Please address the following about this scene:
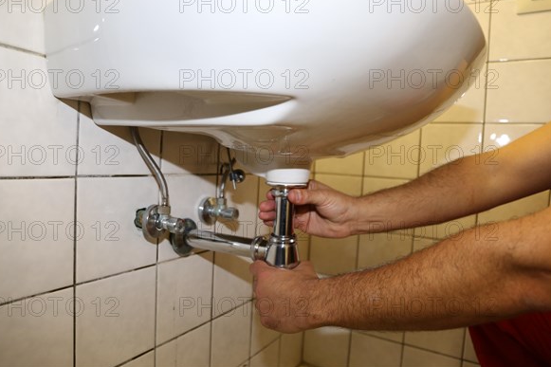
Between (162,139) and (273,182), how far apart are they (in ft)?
0.72

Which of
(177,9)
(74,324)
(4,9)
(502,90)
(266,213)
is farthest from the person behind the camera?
(502,90)

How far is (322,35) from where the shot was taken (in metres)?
0.32

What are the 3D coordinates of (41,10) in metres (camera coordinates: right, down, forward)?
(-0.31, -0.23, 0.47)

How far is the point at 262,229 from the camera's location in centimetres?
93

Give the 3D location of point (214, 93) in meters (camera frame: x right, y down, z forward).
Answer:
(-0.06, -0.09, 0.37)

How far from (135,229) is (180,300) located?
0.20 m

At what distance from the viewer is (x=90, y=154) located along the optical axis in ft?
1.75

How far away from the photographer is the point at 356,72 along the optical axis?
347mm

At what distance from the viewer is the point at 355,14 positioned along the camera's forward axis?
32 cm

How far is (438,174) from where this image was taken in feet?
2.44

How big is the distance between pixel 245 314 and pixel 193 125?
624 mm

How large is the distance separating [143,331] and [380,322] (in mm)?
439

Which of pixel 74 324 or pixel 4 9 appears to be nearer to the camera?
pixel 4 9

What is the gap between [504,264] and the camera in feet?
1.22

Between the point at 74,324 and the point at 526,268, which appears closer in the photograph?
the point at 526,268

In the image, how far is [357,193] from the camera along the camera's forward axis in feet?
3.50

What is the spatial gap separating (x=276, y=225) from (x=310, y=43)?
0.34m

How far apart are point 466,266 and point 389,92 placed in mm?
206

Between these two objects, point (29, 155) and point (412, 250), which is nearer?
point (29, 155)

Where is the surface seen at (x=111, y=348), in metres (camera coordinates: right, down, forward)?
(-0.27, 0.27, 0.60)

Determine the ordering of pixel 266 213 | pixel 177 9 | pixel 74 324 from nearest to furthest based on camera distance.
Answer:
pixel 177 9, pixel 74 324, pixel 266 213

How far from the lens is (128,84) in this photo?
1.27ft
